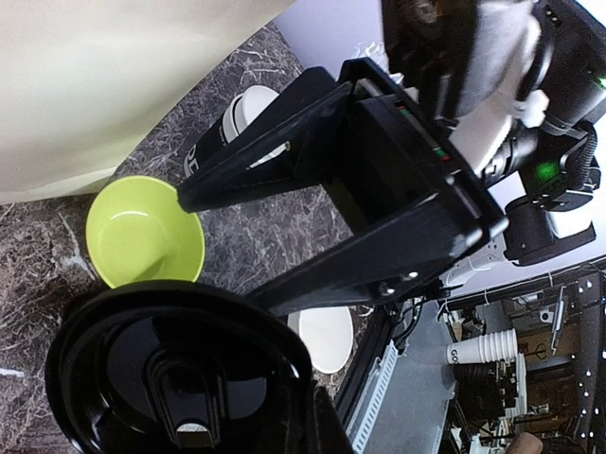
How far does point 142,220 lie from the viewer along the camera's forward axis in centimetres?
29.5

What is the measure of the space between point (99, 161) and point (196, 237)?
12.0 centimetres

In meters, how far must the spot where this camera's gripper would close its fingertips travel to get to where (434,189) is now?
0.082

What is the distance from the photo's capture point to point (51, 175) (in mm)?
184

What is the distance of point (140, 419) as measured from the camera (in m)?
0.093

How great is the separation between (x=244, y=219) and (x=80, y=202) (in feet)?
0.691

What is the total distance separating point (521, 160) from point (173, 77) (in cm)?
19.6

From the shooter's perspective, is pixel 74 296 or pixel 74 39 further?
pixel 74 296

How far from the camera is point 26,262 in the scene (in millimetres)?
207

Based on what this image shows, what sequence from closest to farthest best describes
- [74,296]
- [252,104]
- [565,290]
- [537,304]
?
[74,296] < [252,104] < [565,290] < [537,304]

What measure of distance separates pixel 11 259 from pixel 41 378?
101 mm

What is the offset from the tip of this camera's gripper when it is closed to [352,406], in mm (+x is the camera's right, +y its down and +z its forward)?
(92, 237, 379)

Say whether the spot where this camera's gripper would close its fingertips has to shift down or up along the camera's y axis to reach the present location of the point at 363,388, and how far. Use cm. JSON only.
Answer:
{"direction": "down", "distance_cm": 22.2}

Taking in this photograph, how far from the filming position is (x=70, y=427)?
0.252 ft

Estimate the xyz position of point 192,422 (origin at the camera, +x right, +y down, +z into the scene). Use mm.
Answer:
(-35, 66, 94)

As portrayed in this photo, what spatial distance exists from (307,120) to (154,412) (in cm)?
12.5

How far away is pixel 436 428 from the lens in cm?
69.9

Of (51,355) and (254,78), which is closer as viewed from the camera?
(51,355)

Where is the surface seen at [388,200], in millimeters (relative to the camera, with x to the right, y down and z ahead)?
(39, -12, 132)

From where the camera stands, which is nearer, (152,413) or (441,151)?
(152,413)

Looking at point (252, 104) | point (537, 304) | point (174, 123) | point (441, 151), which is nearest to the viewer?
point (441, 151)

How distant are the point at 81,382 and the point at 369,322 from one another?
1.826 ft

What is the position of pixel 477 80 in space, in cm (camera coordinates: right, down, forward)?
(4.4, -3.6, 6.5)

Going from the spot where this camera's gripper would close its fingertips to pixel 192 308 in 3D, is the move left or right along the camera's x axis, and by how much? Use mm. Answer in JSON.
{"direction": "left", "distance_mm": 29}

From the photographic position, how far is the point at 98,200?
227mm

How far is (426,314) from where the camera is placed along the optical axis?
81.8 centimetres

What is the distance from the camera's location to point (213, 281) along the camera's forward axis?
35.4 centimetres
